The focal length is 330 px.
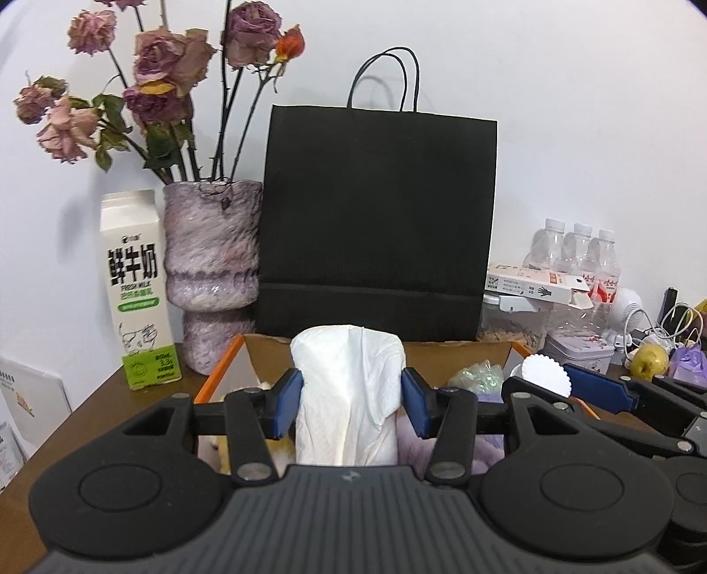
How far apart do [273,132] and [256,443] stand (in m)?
0.330

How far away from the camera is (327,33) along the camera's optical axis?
0.370 metres

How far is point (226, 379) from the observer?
0.285m

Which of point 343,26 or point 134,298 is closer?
point 134,298

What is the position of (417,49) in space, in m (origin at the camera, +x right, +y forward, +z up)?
(0.097, 0.377, 0.358)

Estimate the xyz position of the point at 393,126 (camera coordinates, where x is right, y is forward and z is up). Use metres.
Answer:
(0.045, 0.317, 0.178)

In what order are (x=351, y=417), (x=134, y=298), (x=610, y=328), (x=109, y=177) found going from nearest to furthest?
(x=351, y=417) → (x=134, y=298) → (x=109, y=177) → (x=610, y=328)

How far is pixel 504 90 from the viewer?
39.2cm

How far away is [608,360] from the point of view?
0.370m

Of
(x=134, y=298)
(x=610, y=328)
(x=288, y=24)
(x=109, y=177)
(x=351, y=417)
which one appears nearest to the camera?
(x=351, y=417)

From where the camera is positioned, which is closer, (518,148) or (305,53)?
(305,53)

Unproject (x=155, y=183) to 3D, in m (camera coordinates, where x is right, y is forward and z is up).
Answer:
(-0.307, 0.430, 0.174)

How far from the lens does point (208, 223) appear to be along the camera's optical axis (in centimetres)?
32.5

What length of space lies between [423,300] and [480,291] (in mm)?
68

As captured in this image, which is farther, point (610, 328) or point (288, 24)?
point (610, 328)

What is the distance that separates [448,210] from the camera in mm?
333

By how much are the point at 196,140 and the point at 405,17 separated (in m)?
0.368

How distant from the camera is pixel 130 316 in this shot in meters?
0.315

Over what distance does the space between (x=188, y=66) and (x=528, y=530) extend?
1.148 ft

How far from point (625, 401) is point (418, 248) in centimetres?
25.9

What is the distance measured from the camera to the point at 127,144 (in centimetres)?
28.1

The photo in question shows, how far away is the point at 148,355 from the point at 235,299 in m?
0.133

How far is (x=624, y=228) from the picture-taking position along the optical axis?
1.467ft
